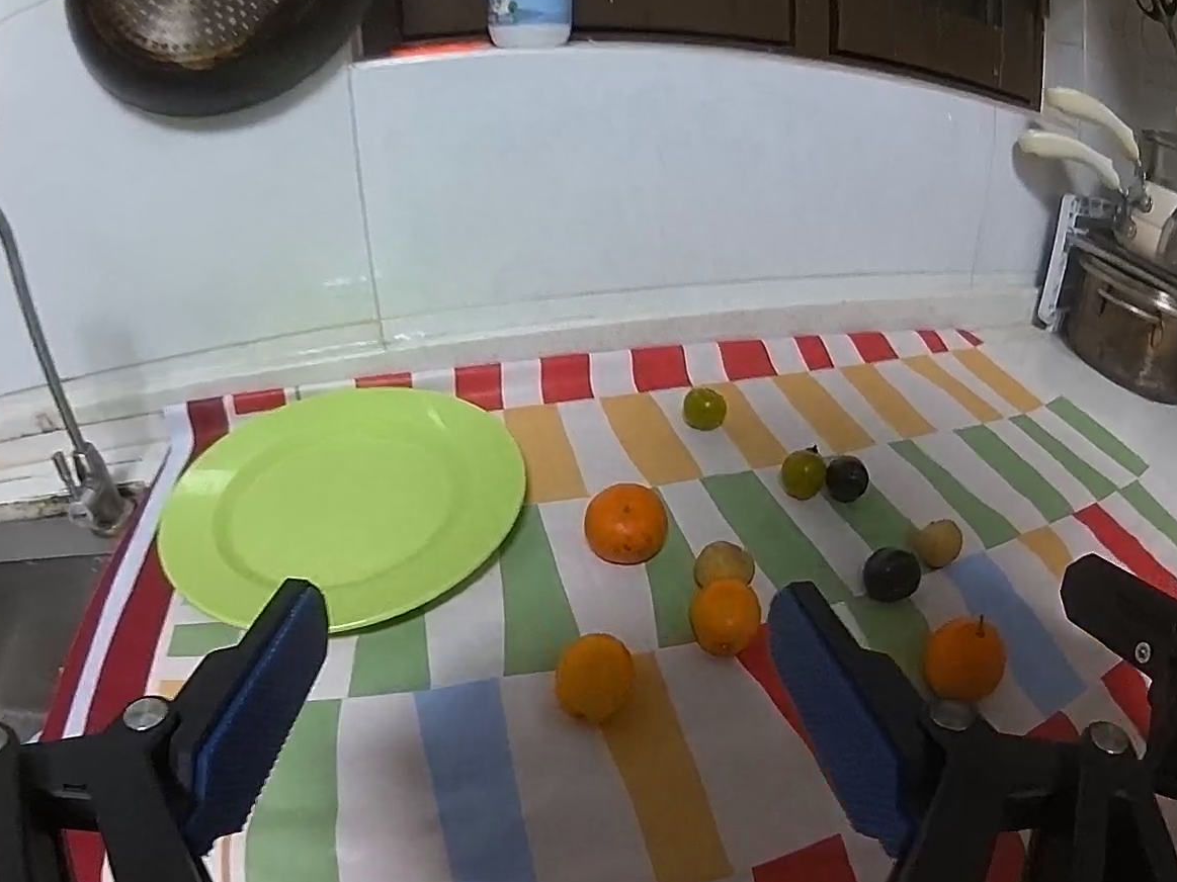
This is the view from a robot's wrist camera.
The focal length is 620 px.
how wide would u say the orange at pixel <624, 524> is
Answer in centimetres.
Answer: To fit around the orange at pixel <624, 524>, the fingers should spread 4.1 centimetres.
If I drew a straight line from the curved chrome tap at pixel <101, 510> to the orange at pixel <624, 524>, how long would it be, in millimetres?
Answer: From the curved chrome tap at pixel <101, 510> to the orange at pixel <624, 524> it is 352 millimetres.
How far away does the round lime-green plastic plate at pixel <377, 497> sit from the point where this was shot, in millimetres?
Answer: From the viewpoint of this photo, the round lime-green plastic plate at pixel <377, 497> is 354 millimetres away.
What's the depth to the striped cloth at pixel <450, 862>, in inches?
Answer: The z-distance from the camera to the striped cloth at pixel <450, 862> is 7.1 inches.
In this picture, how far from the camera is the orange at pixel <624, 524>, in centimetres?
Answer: Looking through the camera, the orange at pixel <624, 524> is about 29.5 centimetres away.
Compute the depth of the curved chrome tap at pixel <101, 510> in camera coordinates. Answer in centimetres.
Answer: In this image, the depth of the curved chrome tap at pixel <101, 510> is roughly 35.0 centimetres.
